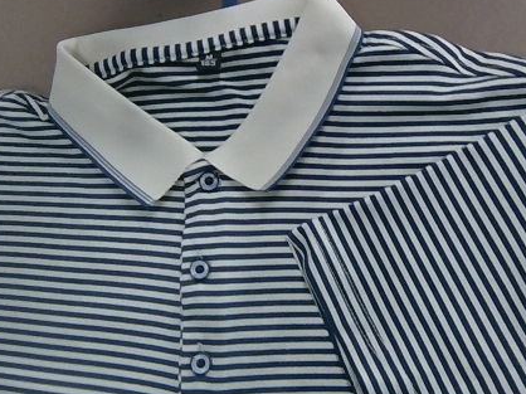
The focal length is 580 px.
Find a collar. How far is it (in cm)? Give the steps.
Location: (145, 156)
Opposite edges: (69, 137), (344, 72)
Apparent span = sqrt((344 - 69)^2 + (137 - 72)^2) = 283 px
Real span: about 16.7 cm
Depth = focal length * real span / apparent span = 580 * 16.7 / 283 = 34.2 cm
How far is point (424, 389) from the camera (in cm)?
28.7
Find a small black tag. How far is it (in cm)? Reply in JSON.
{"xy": [209, 62], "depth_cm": 34.3}
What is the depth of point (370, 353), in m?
0.294
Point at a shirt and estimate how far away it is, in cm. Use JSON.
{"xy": [277, 232], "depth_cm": 32.5}
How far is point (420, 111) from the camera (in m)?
0.325
